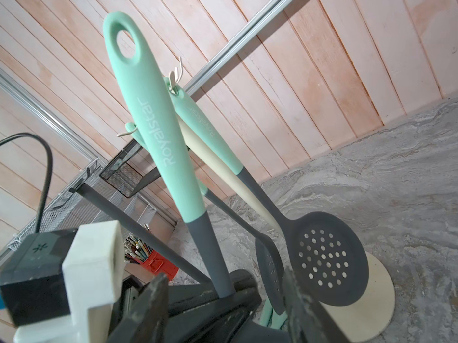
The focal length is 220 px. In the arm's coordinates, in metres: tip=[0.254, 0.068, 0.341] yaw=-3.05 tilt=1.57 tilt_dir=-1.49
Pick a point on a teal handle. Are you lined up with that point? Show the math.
Teal handle: pixel (178, 170)
Going straight down, the gripper lands: below the image
Offset right in the image ≈ -0.002 m
Offset up in the image ≈ 0.043 m
Image right, in the arm's axes = (cos(yaw), sin(yaw)) = (cos(-3.05), sin(-3.05)) = (-0.996, -0.091)
Image up, in the arm's axes = (-sin(yaw), cos(yaw)) = (0.091, -0.996)
Move = offset right · image right + offset up · image up = -0.002 · (-0.996, -0.091) + 0.043 · (0.091, -0.996) = (0.006, -0.043) m
Target = tip + move = (0.254, 0.068) + (0.006, -0.043) = (0.260, 0.025) m
Distance to move = √(0.006² + (-0.043)²) = 0.043 m
Lined up (within 0.02 m)? 0.043 ≥ 0.02, so no
